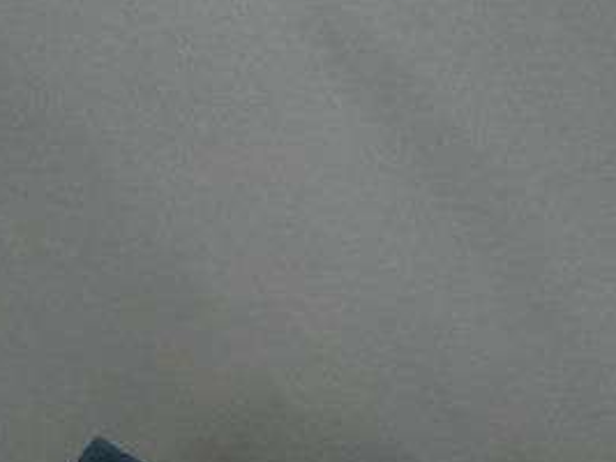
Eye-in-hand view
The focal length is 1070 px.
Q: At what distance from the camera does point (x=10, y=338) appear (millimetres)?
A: Approx. 281 millimetres.
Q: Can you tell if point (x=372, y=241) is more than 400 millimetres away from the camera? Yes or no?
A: No.
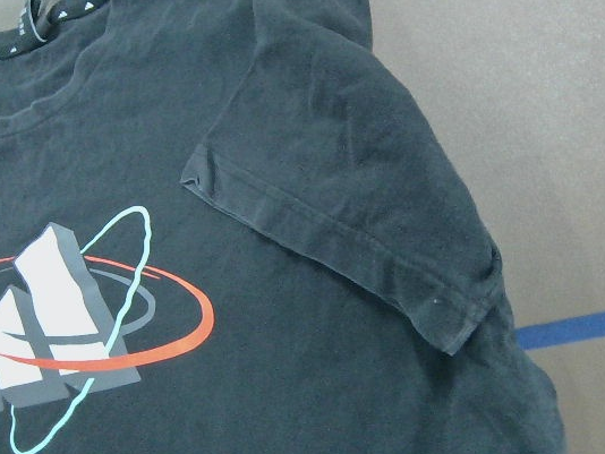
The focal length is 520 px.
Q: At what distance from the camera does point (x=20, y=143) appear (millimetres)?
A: Approx. 378 millimetres.
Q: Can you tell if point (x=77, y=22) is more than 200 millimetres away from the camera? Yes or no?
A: Yes.
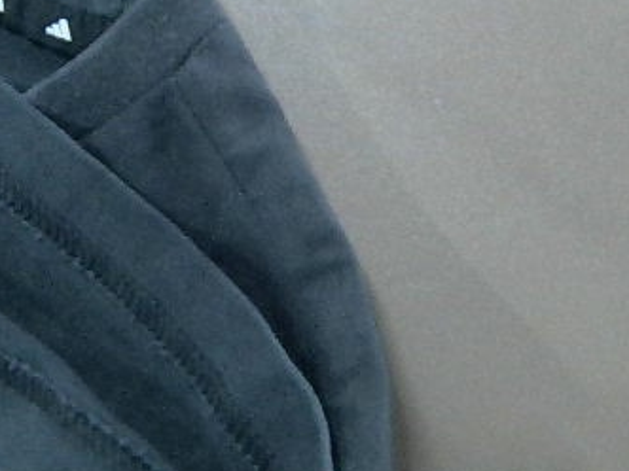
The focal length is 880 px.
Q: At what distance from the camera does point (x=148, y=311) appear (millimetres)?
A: Approx. 185 millimetres.
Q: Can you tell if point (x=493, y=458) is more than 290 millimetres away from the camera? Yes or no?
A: No.
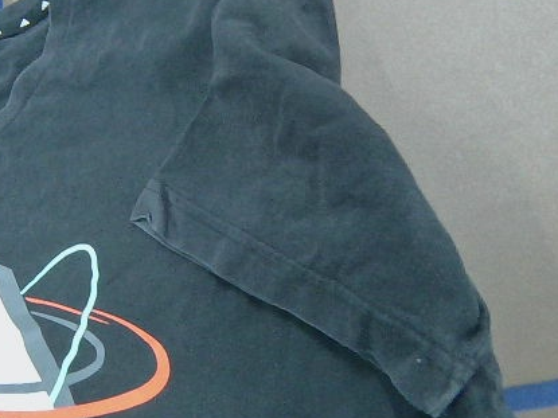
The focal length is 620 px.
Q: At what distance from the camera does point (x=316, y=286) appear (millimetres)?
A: Approx. 275 millimetres.
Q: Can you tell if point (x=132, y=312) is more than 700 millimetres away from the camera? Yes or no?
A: No.
